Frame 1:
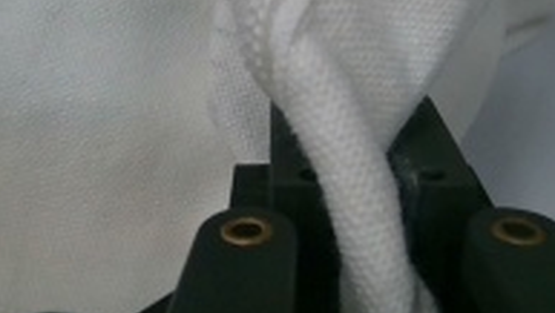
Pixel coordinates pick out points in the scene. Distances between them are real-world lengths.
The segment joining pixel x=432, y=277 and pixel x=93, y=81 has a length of 0.08 meters.
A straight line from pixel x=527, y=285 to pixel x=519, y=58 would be 0.08 meters long.
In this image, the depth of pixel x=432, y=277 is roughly 0.08 meters.
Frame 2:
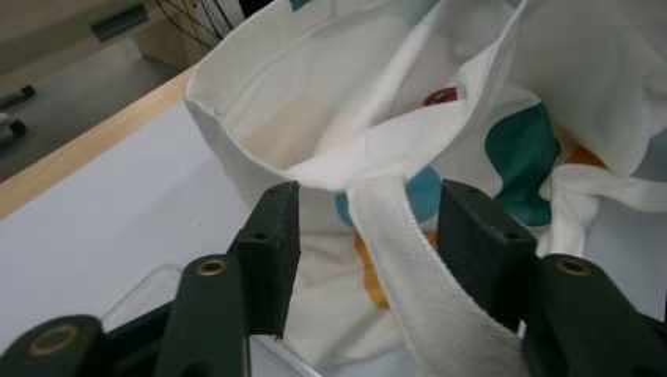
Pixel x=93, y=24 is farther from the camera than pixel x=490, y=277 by 1.11 meters.
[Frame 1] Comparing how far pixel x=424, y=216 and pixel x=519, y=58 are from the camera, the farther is pixel x=519, y=58.
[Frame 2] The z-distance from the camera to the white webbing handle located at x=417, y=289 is 0.08 meters.
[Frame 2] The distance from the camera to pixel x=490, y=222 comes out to 0.08 meters.
